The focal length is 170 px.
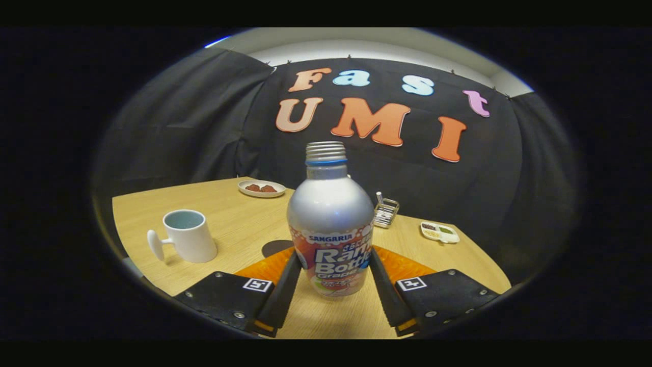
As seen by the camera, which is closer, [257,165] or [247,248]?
[247,248]

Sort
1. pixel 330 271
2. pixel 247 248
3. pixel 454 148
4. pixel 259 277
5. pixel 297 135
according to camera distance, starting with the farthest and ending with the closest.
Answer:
pixel 297 135 → pixel 454 148 → pixel 247 248 → pixel 330 271 → pixel 259 277

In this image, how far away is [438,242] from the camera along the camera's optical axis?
47.1cm

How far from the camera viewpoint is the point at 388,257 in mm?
117

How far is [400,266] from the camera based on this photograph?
100 millimetres

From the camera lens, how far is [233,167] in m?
0.897

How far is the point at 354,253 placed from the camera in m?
0.109

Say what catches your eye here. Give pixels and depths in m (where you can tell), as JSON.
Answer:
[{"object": "wire holder", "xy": [385, 211]}, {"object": "silver bottle", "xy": [331, 213], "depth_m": 0.096}, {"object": "white cup", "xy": [186, 237]}, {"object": "wooden table", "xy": [239, 224], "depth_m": 0.381}, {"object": "small white plate", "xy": [261, 188], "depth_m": 0.679}, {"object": "small divided dish", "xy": [439, 232], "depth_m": 0.548}]

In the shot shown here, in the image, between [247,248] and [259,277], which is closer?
[259,277]

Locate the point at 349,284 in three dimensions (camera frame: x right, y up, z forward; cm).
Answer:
(1.6, -9.3, 12.3)

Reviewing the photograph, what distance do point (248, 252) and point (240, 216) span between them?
181mm

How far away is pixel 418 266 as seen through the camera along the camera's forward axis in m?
0.096

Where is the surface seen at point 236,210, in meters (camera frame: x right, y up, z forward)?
(-0.290, -0.072, 0.453)

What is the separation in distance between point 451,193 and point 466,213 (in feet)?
0.597

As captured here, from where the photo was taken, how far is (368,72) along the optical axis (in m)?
0.707

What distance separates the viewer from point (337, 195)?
0.100m

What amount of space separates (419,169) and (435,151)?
0.471 feet

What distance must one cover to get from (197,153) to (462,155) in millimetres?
1437
